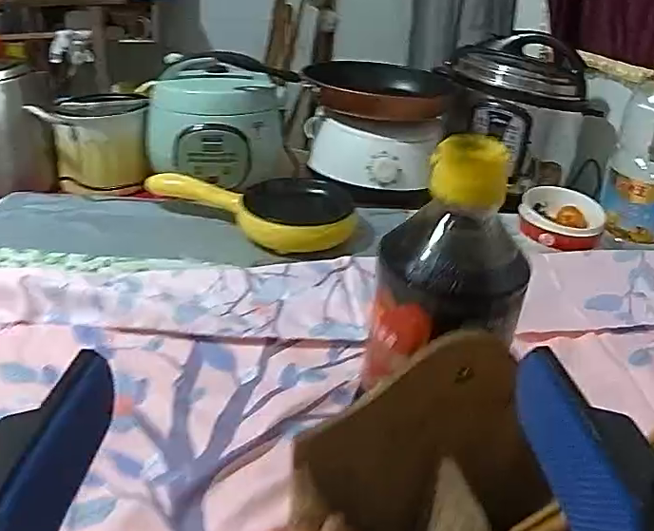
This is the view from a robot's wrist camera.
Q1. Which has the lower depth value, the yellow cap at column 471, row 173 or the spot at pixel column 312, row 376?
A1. the yellow cap at column 471, row 173

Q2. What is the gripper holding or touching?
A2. The gripper does not appear to be holding anything; a brown wooden object is between its open jaws.

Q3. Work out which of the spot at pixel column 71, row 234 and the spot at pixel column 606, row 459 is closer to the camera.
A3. the spot at pixel column 606, row 459

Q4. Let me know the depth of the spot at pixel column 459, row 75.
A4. 36.7 inches

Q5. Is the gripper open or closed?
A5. It is open.

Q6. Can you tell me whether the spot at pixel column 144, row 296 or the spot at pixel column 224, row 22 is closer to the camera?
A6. the spot at pixel column 144, row 296

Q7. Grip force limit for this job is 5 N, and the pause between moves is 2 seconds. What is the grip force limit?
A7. 5 N

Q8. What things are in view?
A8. A dark bottle, a small yellow pan, a brown pan, cookers, pots, a small bowl, a clear container, a brown wooden object and a floral tablecloth are in view.

